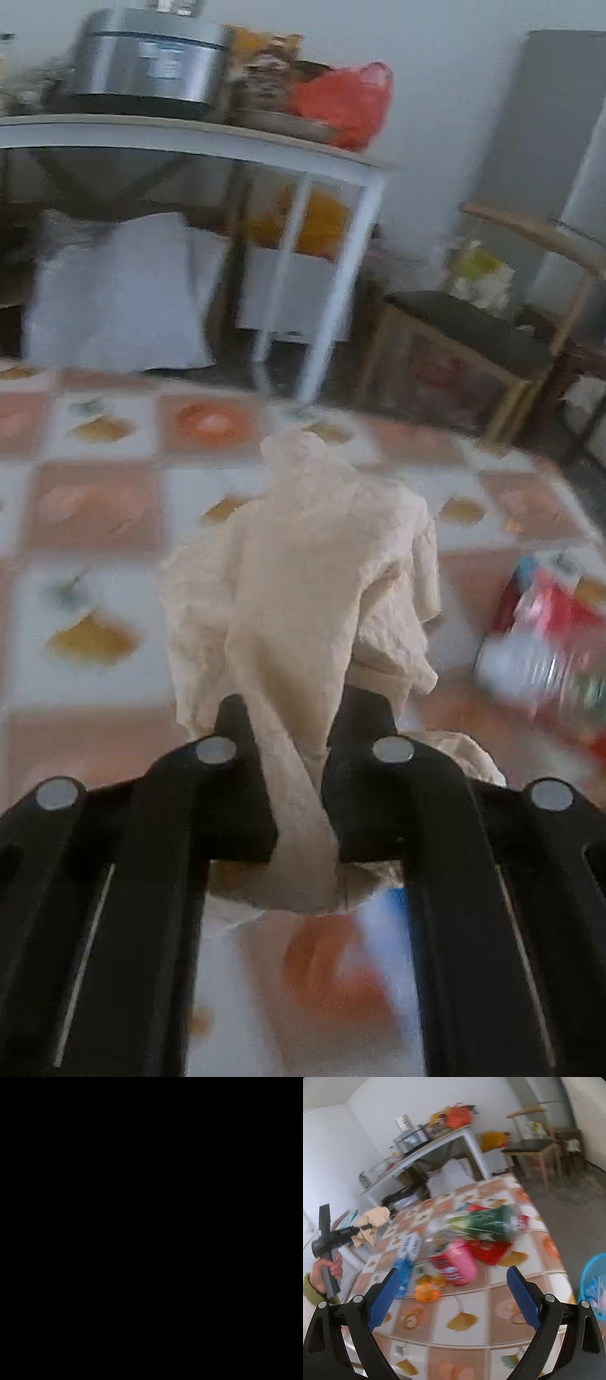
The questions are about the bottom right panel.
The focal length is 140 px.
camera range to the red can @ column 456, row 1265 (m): 0.21
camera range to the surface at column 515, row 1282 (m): 0.09
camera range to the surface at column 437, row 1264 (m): 0.21
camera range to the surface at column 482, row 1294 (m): 0.21
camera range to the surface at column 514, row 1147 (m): 0.99
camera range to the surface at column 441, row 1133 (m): 0.83
